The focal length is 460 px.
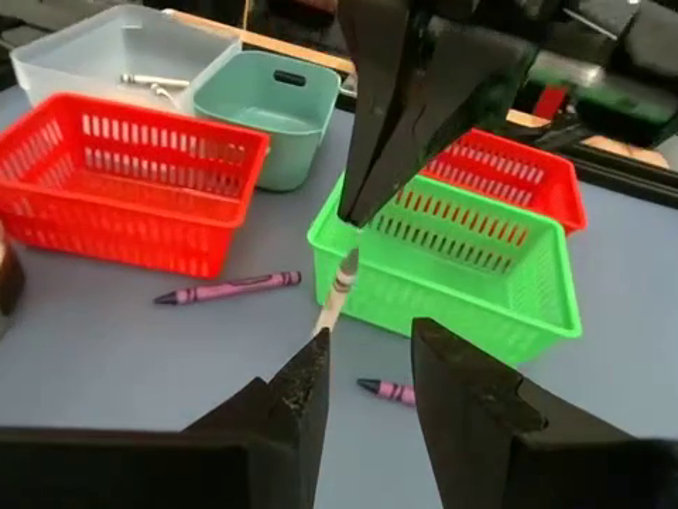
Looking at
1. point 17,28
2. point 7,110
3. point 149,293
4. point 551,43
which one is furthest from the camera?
point 17,28

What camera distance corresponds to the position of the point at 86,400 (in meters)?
0.209

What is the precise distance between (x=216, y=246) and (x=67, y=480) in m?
0.224

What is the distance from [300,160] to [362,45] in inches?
7.31

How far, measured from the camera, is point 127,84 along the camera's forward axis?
0.448 m

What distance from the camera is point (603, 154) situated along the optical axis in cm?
53.5

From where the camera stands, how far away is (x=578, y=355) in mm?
305

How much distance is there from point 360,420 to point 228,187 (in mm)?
196

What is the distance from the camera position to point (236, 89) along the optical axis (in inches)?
17.07

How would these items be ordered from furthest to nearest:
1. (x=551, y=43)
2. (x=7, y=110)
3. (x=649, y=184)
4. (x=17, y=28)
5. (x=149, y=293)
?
(x=17, y=28)
(x=649, y=184)
(x=7, y=110)
(x=149, y=293)
(x=551, y=43)

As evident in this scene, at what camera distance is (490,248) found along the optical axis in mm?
331

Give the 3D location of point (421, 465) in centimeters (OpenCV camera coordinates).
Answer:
(4.0, 10.3, 22.4)

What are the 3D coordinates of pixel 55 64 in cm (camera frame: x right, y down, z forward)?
(-23.0, -15.4, 35.9)

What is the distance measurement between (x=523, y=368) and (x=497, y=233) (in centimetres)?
9.3

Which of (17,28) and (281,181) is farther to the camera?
(17,28)

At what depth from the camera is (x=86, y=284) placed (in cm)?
25.9

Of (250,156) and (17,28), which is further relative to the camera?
(17,28)

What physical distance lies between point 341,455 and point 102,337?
13.8 cm

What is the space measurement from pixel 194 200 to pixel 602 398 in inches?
11.82

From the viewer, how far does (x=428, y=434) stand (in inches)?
3.58

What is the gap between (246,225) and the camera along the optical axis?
330mm

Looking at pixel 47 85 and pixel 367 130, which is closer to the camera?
pixel 367 130

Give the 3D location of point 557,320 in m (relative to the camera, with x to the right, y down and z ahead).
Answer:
(0.118, 0.036, 0.252)
